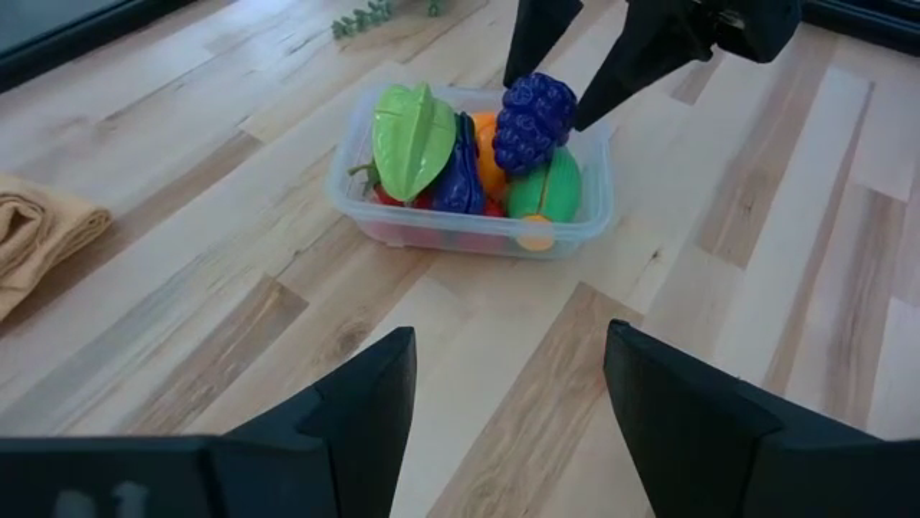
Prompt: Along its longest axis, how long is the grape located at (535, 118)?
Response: 6.4 centimeters

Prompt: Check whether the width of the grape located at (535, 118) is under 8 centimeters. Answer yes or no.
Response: yes

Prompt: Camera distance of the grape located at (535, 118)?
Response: 27.7 centimeters

